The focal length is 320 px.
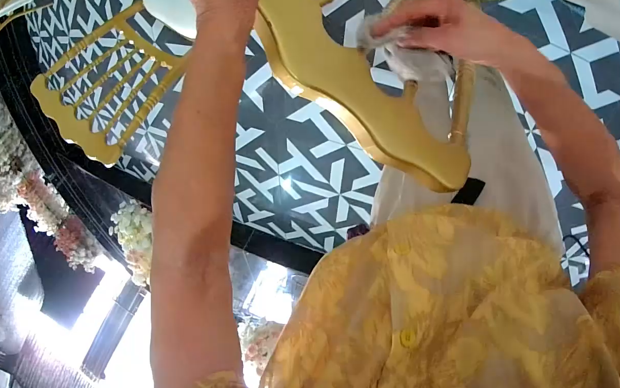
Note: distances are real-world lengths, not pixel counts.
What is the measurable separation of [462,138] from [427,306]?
0.234 m

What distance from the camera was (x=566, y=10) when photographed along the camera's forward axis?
655mm

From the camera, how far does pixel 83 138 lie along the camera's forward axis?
0.706 meters

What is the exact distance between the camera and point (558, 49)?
0.768 metres

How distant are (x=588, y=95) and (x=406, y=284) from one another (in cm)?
125.4

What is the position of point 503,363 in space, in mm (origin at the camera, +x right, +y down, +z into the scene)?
(100, 96, 128)

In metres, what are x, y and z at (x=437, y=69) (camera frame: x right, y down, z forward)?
(0.135, -0.134, 0.299)

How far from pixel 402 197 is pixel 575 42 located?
38.40 inches

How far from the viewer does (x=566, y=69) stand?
0.802 metres

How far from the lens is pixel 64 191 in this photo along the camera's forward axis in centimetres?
481.0

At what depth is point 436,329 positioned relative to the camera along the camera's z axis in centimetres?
19.2

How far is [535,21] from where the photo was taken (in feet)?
2.464

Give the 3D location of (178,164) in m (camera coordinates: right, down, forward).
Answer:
(-0.103, -0.021, 0.229)

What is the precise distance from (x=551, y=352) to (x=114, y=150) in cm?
88.2

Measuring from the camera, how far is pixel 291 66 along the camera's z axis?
262mm

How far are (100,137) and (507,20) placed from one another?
1.320 m

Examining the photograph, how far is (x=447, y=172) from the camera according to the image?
12.50 inches
